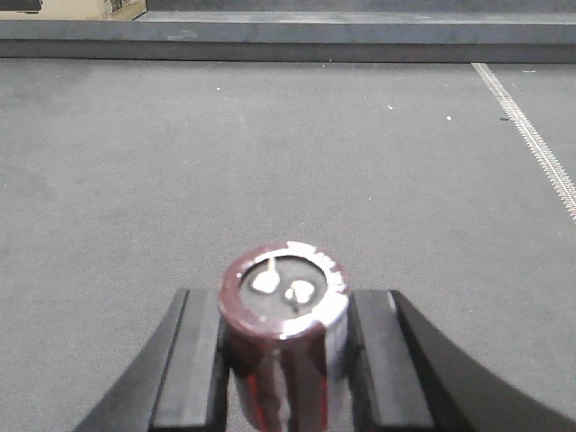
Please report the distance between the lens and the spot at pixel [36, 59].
87.1cm
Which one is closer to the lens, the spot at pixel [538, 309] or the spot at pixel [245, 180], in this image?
the spot at pixel [538, 309]
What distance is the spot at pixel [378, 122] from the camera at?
70.8cm
